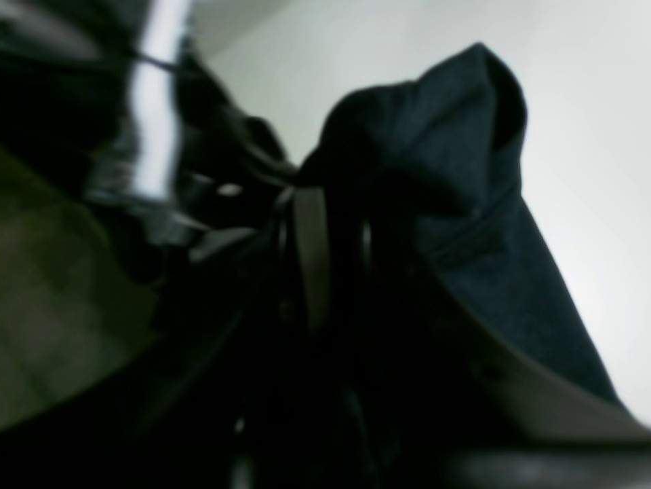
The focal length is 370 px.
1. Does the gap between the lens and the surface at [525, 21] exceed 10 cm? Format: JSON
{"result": true}
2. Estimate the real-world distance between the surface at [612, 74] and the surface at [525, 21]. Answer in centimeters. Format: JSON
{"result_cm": 7.8}
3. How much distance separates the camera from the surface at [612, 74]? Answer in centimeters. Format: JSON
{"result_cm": 27.2}
